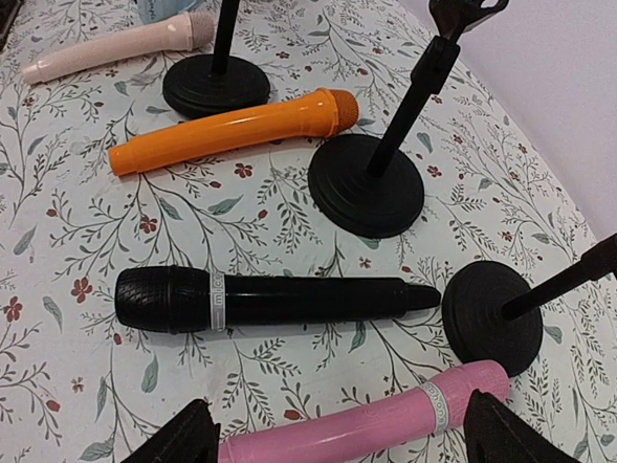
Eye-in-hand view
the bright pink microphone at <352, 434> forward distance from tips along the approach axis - 0.061 m.
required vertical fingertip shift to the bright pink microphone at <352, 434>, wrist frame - 0.103 m down.
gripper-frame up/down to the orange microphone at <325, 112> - 0.055 m up.
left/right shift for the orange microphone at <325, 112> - 0.010 m left.
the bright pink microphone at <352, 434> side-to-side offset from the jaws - 0.009 m right.
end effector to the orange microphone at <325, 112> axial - 0.267 m.
